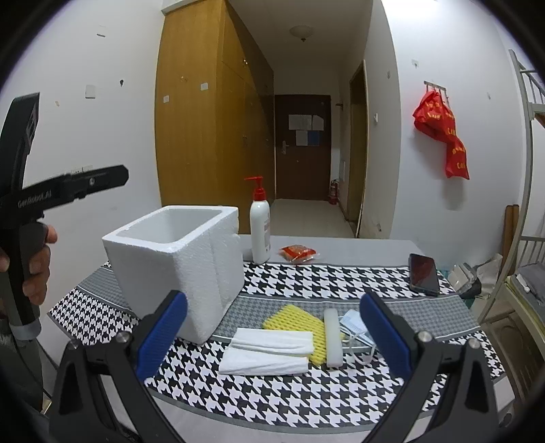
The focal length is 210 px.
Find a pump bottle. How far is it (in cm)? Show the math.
Location: (260, 232)
Edges: (249, 220), (270, 219)
Size in pixels = √((270 - 249)² + (220 - 219)²) = 21 px
True size ≈ 4.6 cm
Depth = focal length × true size / size in pixels = 210 × 4.6 / 21 = 46.0 cm
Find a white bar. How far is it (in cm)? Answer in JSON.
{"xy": [333, 337], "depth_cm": 25.7}
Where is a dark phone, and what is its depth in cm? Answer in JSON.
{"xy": [424, 273], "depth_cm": 38.7}
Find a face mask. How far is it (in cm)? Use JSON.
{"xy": [354, 327], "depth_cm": 28.0}
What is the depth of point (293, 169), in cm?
378.2
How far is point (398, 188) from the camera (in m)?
1.18
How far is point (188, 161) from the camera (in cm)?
146.5
